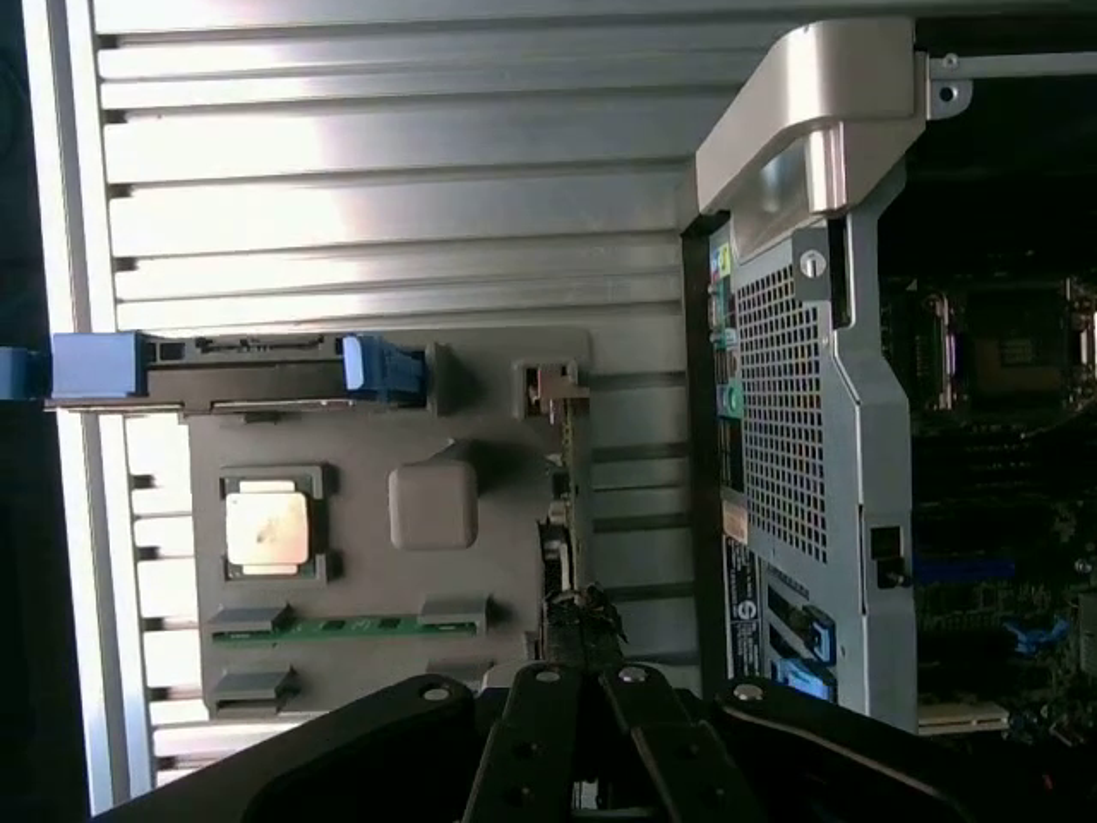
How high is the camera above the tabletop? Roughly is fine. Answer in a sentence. It's 375 mm up.
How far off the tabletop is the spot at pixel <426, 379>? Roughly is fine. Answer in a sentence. It's 42 mm up.
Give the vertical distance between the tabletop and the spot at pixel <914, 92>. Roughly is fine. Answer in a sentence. Its height is 165 mm.
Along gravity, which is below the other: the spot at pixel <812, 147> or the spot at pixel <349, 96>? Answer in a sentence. It's the spot at pixel <349, 96>.
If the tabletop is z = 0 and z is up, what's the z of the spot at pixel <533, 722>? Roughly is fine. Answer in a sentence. It's 285 mm up.
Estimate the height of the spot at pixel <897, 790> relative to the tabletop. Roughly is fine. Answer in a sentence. Its height is 295 mm.
